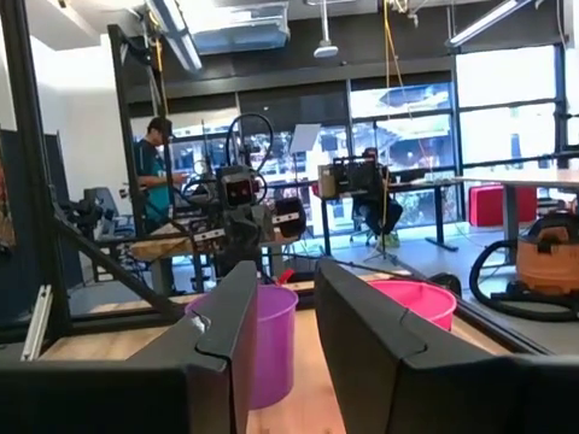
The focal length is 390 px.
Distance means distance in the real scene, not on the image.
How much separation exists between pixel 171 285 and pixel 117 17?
351.4 centimetres

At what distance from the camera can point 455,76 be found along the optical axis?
4998 millimetres

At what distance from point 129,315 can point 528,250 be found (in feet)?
9.500

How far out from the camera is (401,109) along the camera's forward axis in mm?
5025

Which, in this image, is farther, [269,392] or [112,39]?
[112,39]

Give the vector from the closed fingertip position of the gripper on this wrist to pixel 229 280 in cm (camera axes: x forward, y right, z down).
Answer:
(-2.2, -1.5, -0.4)

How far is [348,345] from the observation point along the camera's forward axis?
0.082 meters

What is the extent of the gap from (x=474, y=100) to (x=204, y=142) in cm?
341.8

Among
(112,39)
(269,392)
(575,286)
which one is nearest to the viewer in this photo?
(269,392)

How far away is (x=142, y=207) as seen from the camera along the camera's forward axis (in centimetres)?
195.6

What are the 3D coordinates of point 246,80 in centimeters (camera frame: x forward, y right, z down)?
(483.1, -53.9, -170.1)

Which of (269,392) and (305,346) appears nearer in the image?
(269,392)

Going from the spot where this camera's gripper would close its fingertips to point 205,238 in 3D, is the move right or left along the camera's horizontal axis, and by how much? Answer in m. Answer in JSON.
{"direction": "left", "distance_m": 0.131}

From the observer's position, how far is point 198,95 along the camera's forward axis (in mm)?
4818

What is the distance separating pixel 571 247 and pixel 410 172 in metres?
2.245

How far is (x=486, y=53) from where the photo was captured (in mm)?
5018

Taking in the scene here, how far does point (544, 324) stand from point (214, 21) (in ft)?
12.895

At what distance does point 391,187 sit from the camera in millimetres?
4386

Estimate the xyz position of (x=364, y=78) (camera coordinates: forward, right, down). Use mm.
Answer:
(4958, 928, -1722)

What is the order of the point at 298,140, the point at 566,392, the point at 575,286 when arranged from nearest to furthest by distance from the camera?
the point at 566,392
the point at 575,286
the point at 298,140

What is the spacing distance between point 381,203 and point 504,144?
2.055 metres

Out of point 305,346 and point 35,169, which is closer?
point 305,346

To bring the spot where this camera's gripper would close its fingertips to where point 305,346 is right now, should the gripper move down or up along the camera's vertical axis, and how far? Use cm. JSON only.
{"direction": "down", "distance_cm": 18.7}

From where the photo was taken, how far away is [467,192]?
5201 millimetres

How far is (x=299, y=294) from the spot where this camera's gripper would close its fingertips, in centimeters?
72.8

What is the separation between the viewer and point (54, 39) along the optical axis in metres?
4.083

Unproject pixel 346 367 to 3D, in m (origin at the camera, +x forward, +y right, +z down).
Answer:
(0.083, 0.012, 0.031)
